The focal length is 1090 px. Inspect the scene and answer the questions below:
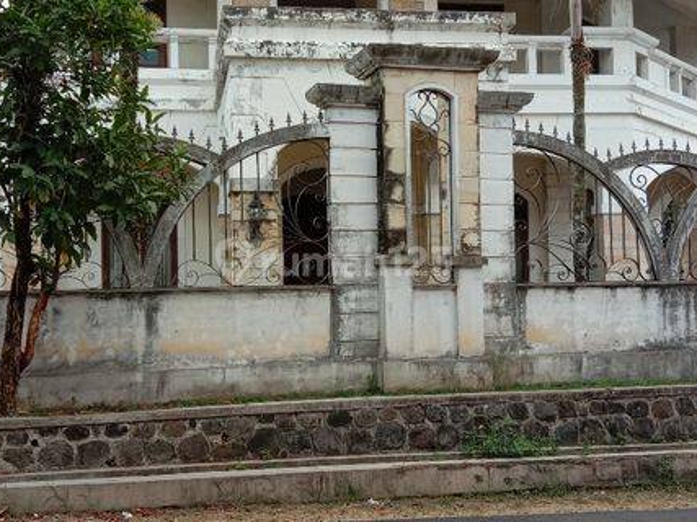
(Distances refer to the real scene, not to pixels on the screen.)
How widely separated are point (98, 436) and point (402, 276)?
116 inches

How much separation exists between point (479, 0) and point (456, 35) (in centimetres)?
455

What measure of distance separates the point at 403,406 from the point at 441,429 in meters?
0.38

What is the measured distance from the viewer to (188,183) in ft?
30.8

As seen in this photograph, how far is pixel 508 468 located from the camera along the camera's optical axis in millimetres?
8706

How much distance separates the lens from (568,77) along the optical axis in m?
15.7

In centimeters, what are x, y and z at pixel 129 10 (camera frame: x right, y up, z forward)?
(-163, 187, 816)

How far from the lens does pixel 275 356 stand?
31.4ft

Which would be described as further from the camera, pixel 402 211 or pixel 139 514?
pixel 402 211

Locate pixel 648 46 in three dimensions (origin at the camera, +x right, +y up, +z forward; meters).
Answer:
(4.47, 3.19, 16.35)

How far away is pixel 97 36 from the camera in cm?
815

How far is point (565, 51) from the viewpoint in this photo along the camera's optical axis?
52.0 ft

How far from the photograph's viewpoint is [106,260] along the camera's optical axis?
33.3 feet

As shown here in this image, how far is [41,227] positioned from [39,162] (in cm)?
49

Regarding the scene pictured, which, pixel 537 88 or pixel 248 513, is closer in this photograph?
pixel 248 513

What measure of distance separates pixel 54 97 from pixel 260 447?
3.17 m

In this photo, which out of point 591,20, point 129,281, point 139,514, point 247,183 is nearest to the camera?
point 139,514

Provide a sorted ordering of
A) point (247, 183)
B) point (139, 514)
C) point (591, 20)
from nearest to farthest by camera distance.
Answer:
point (139, 514) → point (247, 183) → point (591, 20)

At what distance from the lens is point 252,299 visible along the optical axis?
31.3 ft

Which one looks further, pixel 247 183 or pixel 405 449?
pixel 247 183

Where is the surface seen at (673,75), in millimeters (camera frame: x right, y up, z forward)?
(5128, 2925, 17356)

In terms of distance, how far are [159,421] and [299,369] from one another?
149cm

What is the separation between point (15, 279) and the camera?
8.51 meters
